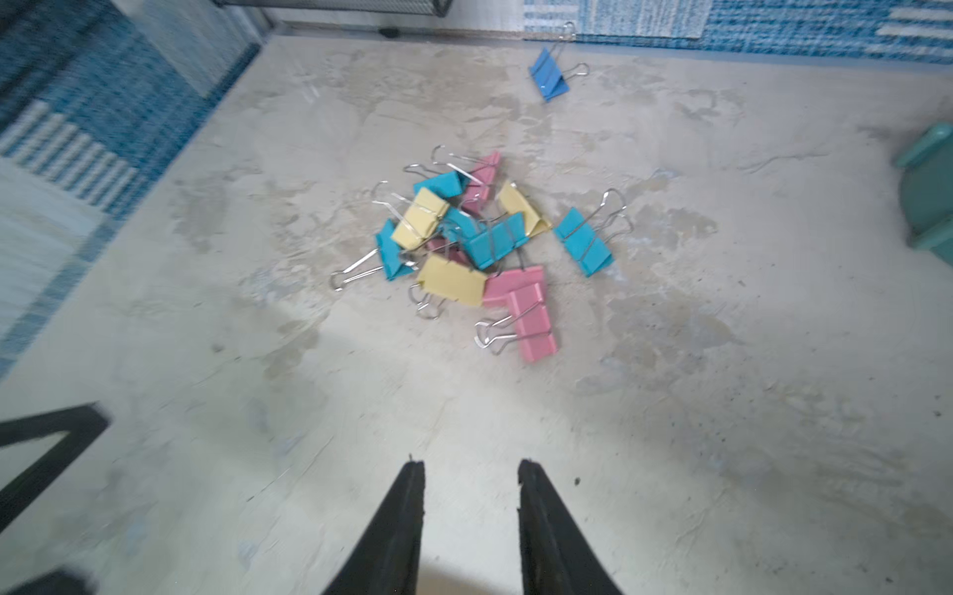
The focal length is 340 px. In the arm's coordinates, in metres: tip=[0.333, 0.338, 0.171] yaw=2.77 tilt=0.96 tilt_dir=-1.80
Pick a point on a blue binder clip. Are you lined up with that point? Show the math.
Blue binder clip: pixel (577, 234)
Going straight down, the gripper lands at: (517, 484)
Gap right in the image ≈ 0.063 m
Gap up in the image ≈ 0.173 m
Image right, in the arm's axes = (cos(yaw), sin(yaw)) = (cos(2.77), sin(2.77)) = (-0.932, 0.363)
Image up, in the arm's axes = (-sin(yaw), cos(yaw)) = (-0.363, -0.932)
Move = gap right * image right + gap up * image up = 0.063 * (-0.932, 0.363) + 0.173 * (-0.363, -0.932) = (-0.122, -0.138) m
New position = tip + move = (0.333, 0.338) + (-0.122, -0.138) = (0.211, 0.200) m
Distance to move = sqrt((-0.122)^2 + (-0.138)^2) = 0.184 m
Lined up (within 0.02 m)? 0.184 >= 0.02, so no
